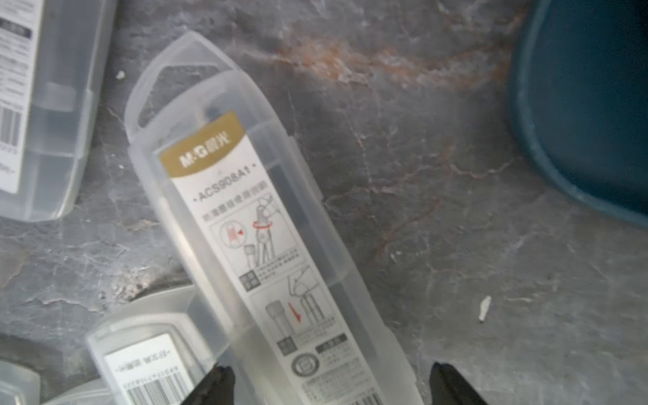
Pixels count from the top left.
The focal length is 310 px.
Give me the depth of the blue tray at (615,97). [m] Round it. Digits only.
0.09
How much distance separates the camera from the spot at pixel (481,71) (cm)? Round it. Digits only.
9
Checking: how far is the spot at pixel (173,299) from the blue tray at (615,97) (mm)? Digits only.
157
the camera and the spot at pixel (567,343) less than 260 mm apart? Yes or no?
yes
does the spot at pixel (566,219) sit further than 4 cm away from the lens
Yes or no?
yes
